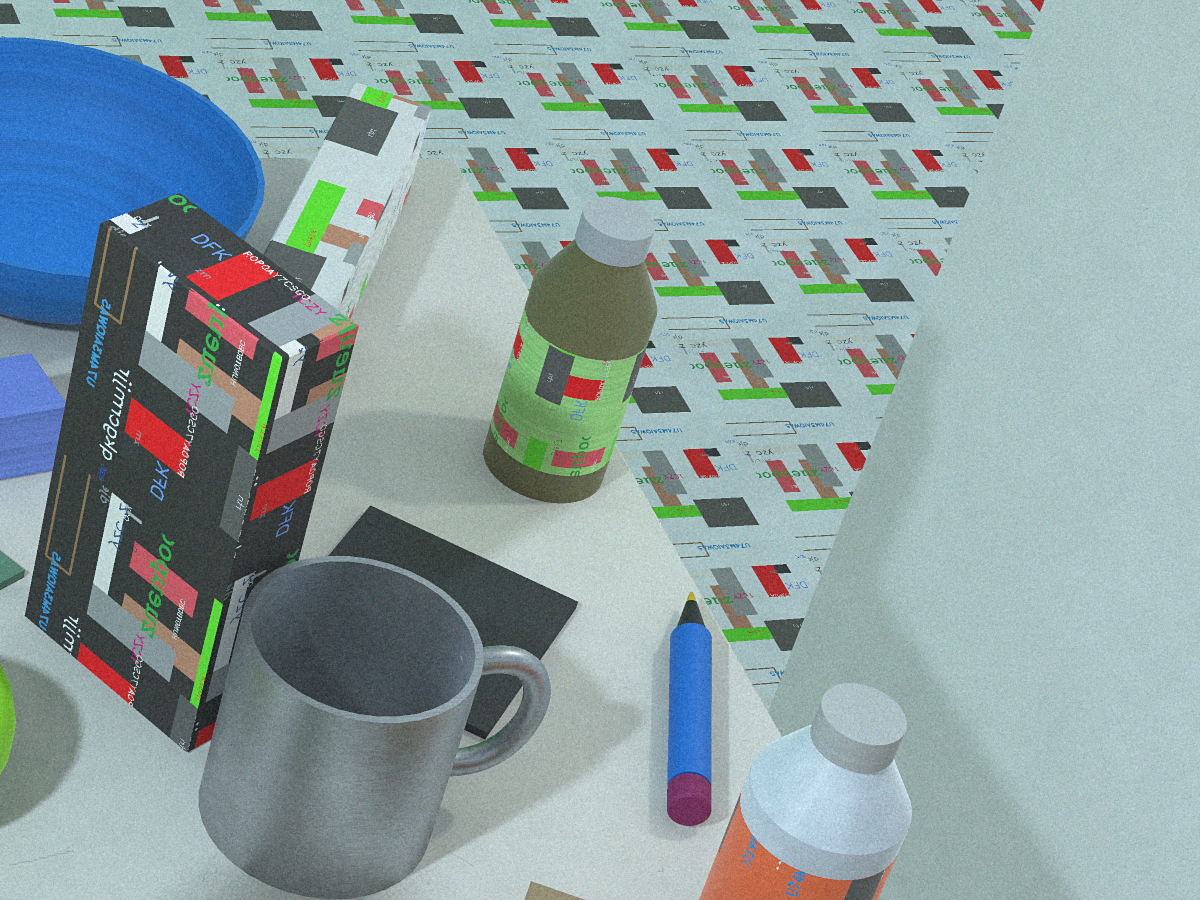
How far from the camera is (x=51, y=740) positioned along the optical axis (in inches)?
44.21

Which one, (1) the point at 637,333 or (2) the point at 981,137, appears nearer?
(1) the point at 637,333

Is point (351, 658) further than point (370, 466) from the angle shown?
No

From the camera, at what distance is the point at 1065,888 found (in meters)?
1.60

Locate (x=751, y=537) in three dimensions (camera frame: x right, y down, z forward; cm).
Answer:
(12.7, 7.4, 263.6)

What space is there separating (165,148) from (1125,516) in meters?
0.50

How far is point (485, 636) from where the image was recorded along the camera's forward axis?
4.011 feet

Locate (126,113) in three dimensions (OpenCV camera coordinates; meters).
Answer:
(-0.210, -0.149, 1.390)

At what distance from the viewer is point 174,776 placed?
112.4 cm

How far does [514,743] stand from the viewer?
1135 millimetres

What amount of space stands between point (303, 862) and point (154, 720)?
0.303 feet

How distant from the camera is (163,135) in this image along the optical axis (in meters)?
1.39

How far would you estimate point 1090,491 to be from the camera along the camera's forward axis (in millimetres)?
1566

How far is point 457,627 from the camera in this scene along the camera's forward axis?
3.618ft

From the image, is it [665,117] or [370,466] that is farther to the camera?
[665,117]

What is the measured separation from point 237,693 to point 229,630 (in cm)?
4.1

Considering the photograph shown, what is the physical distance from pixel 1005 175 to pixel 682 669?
0.50 m

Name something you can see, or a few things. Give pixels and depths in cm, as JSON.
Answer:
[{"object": "box", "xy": [182, 457], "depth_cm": 107.9}, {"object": "mug", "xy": [340, 770], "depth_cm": 105.8}]
